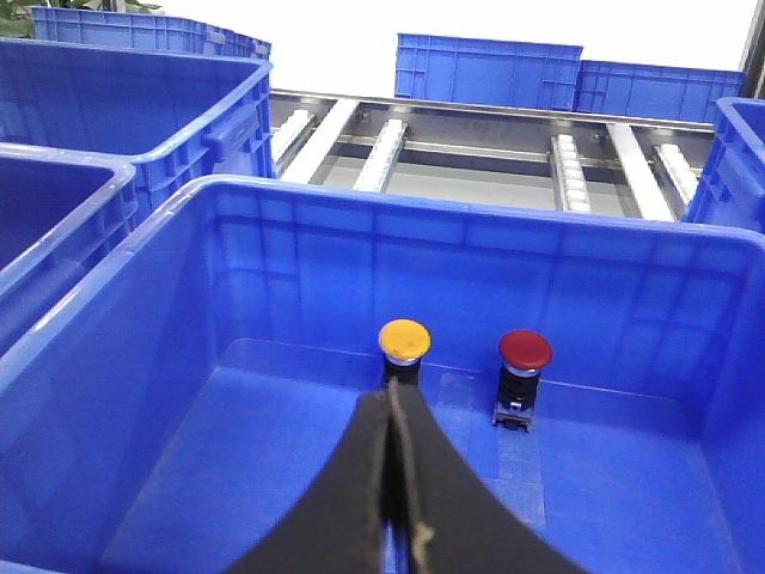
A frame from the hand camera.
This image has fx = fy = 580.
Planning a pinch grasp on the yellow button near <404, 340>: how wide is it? Roughly 3.7 cm
